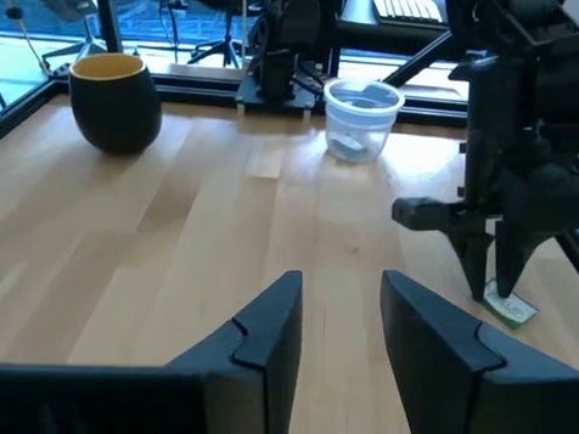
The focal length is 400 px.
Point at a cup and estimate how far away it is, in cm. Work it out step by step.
Position in the image: (114, 100)
Edge pixels: (110, 54), (121, 154)
Size in pixels = sqrt((121 - 110)^2 + (154 - 54)^2) = 101 px
Physical size ≈ 12.4 cm
Depth = focal length * physical size / size in pixels = 400 * 12.4 / 101 = 49.1 cm
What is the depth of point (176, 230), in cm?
41.8
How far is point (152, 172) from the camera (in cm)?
49.5
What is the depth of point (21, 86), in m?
2.49
